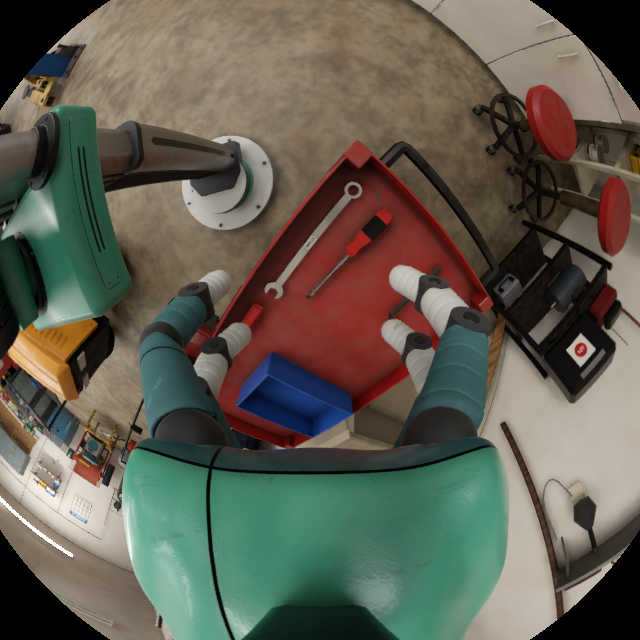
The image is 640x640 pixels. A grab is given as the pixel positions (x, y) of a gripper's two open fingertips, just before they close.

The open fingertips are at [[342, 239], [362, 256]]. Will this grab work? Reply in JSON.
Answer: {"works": true}

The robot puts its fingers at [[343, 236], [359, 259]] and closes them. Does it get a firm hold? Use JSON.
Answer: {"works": true}

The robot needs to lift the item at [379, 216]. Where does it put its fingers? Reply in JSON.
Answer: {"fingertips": [[348, 233], [372, 248]]}

